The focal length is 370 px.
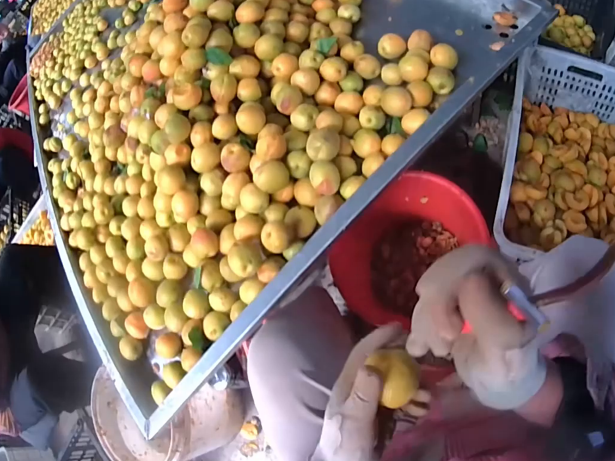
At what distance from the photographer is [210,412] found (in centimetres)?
75.1

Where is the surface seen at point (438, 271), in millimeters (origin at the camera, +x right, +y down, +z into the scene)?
(77, 24, 205)

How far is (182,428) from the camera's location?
2.077 feet

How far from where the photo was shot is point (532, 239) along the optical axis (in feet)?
2.168

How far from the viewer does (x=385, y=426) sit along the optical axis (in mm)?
307

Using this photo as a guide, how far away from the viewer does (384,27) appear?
65.4 cm

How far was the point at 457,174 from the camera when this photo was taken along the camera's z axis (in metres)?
0.839

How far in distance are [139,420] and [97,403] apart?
358 millimetres

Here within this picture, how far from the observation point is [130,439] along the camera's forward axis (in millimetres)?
739

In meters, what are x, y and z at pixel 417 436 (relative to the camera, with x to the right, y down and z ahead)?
(0.119, 0.231, 0.352)

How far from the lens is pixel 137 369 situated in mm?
559

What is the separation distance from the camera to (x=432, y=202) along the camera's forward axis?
0.723 m

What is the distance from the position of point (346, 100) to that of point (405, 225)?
37.3 cm

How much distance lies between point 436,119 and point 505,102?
591 millimetres

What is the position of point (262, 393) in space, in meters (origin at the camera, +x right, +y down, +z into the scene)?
(-0.062, 0.208, 0.437)

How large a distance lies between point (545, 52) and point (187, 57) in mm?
762
